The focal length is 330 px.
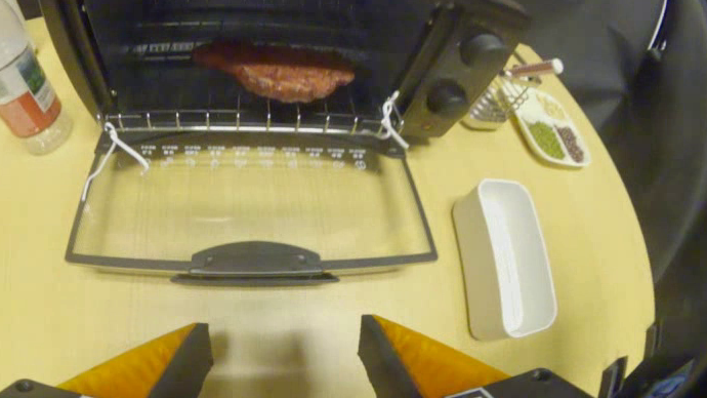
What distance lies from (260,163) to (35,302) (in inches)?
9.85

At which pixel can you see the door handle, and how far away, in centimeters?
(253, 259), 21.1 centimeters

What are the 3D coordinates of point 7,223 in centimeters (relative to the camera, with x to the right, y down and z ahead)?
(-31.1, 3.3, 17.3)

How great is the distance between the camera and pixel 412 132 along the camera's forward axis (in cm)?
32.2

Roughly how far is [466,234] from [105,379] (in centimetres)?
29.3

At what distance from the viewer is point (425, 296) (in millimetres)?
273

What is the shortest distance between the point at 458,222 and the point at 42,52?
601 mm

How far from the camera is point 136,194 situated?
23.2 centimetres

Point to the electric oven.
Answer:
(274, 44)

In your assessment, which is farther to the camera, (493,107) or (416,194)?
(493,107)

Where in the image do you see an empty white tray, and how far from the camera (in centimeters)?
(507, 259), 31.3 centimeters

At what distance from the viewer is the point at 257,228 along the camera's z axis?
0.25 m

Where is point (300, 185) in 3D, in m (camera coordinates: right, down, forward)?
(-0.046, -0.014, 0.283)

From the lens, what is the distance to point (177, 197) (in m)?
0.24

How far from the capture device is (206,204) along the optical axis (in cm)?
24.9

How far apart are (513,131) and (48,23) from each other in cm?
52.8

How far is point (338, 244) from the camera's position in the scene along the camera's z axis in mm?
268

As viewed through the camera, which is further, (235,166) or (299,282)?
(235,166)

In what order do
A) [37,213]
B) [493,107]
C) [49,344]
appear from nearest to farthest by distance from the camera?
[49,344] → [37,213] → [493,107]

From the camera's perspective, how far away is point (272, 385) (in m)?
0.20
